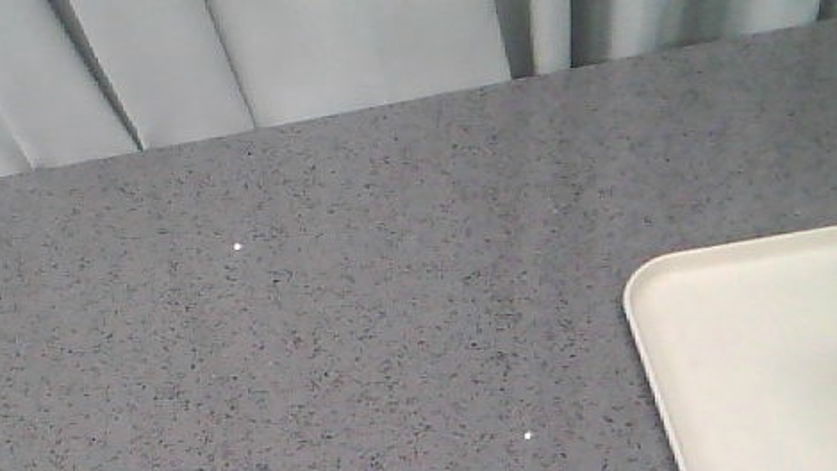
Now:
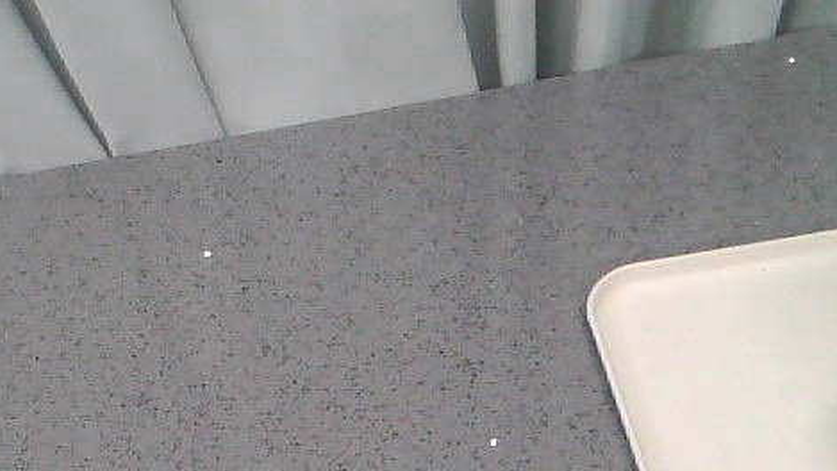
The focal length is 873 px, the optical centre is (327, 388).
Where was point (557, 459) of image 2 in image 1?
[593, 453]
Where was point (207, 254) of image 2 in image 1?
[238, 246]
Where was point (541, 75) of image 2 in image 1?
[576, 63]
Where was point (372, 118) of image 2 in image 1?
[403, 109]
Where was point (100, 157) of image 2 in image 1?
[131, 150]
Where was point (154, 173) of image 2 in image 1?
[184, 166]
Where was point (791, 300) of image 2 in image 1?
[834, 291]
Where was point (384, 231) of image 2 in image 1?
[416, 222]
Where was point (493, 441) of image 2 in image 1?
[527, 434]
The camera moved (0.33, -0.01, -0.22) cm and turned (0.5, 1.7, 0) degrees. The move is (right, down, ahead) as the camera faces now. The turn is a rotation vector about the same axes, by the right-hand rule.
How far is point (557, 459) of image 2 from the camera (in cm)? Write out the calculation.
Match in image 1: (593, 453)
Lens distortion: small
Without the rotation = (593, 453) rotated by (-0.5, -1.7, 0) degrees = (565, 460)
Parallax in x = 565 - 557 = 8 px, too small to triangulate
Depth by eye ≈ 45.6 cm
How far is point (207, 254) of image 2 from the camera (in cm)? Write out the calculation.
Match in image 1: (238, 246)
Lens distortion: small
Without the rotation = (238, 246) rotated by (-0.5, -1.7, 0) degrees = (212, 253)
Parallax in x = 212 - 207 = 5 px, too small to triangulate
Depth by eye ≈ 58.9 cm
